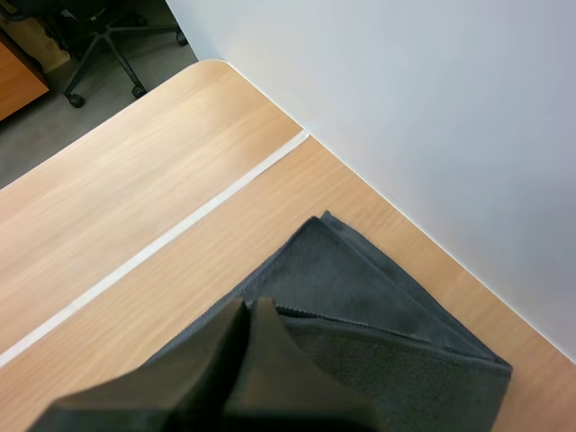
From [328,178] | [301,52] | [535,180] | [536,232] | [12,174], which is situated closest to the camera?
[535,180]

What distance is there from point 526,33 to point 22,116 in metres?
2.11

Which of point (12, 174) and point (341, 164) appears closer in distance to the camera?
point (341, 164)

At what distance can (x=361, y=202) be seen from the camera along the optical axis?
1.020 feet

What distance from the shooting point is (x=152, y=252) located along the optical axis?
1.123 feet

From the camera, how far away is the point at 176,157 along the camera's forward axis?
0.39m

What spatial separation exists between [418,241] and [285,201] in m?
0.12

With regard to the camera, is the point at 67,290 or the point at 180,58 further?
the point at 180,58

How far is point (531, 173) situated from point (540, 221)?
0.03 metres

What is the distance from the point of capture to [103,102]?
1.56 meters

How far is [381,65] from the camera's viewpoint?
0.547ft

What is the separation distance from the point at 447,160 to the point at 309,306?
156 mm

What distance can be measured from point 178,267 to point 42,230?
7.42 inches

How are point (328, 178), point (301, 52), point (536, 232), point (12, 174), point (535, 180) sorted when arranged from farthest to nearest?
point (12, 174) → point (328, 178) → point (301, 52) → point (536, 232) → point (535, 180)

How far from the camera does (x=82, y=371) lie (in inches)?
11.98

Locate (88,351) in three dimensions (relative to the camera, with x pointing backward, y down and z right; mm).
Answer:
(-311, 119, -182)

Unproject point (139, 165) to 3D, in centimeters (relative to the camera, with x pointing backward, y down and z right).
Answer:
(-40.0, -6.3, -17.3)

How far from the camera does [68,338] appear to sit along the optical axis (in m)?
0.32

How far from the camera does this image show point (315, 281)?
11.37 inches

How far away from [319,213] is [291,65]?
128mm

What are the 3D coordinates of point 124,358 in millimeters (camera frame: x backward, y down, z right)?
(-300, 121, -144)

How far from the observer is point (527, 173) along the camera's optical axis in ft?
0.46

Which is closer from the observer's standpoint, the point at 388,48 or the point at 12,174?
the point at 388,48
